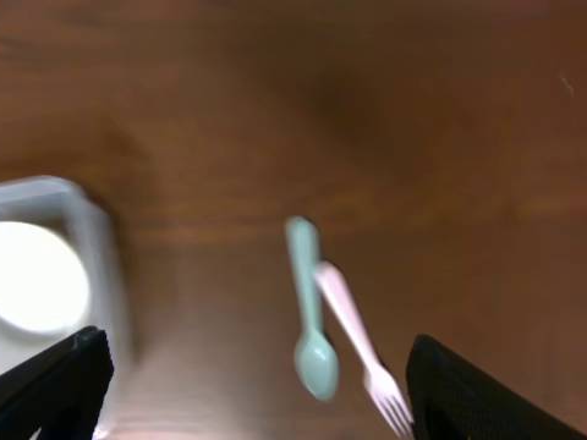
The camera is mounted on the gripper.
(1) At what distance from the camera does pixel (549, 319) appear, in cm? Leave out the unit.
Solution: 40.3
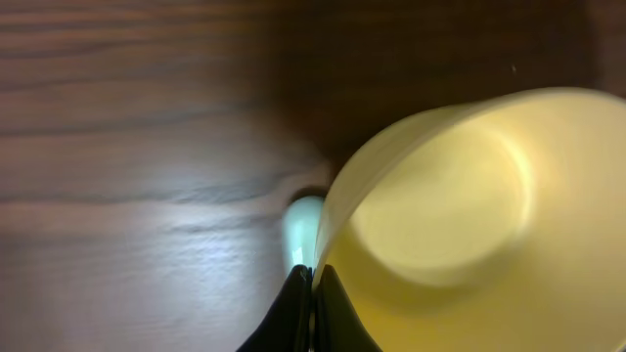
(2) At what distance from the camera does pixel (429, 58) appear, in cm? Leave out the unit.
Solution: 12.5
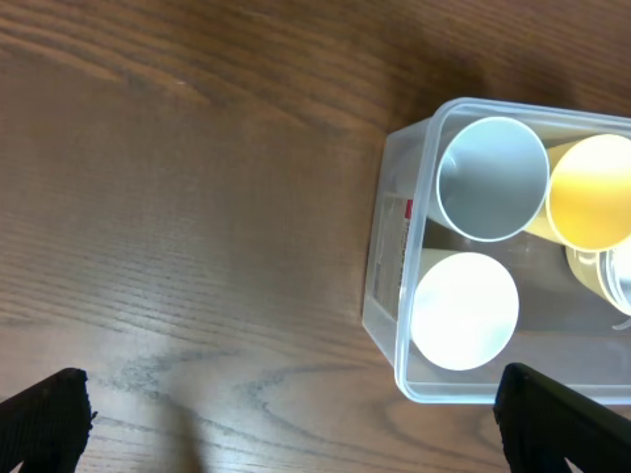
(3) At what distance from the camera does pixel (564, 185) appear, in cm? Leave out the unit.
Solution: 32.2
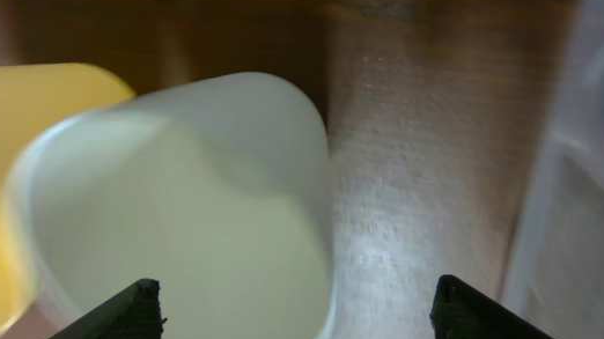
(4) At what distance from the camera does pixel (353, 225) appear, in cm? Leave out the unit.
Solution: 16.6
